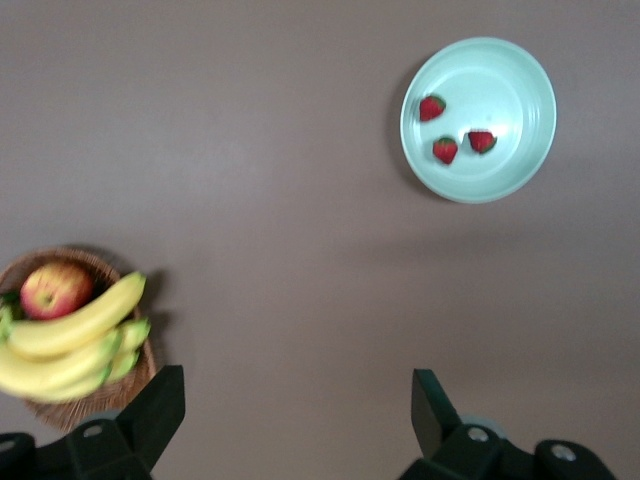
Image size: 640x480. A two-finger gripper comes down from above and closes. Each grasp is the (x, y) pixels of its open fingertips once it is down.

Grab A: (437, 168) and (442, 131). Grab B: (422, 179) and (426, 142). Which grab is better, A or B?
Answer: A

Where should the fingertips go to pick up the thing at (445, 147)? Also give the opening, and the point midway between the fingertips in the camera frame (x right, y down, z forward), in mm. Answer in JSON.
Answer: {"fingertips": [[421, 149], [459, 152]], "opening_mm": 50, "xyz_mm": [155, -122, 509]}

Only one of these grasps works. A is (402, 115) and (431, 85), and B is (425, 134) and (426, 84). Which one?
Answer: B

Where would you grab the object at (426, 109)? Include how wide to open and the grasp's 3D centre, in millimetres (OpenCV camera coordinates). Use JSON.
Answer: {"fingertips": [[419, 91], [437, 127]], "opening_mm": 51, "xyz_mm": [136, -174, 499]}

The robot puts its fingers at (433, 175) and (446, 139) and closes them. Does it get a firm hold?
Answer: No

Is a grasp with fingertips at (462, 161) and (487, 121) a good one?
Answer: Yes

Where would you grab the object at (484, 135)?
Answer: [[469, 160], [483, 124]]

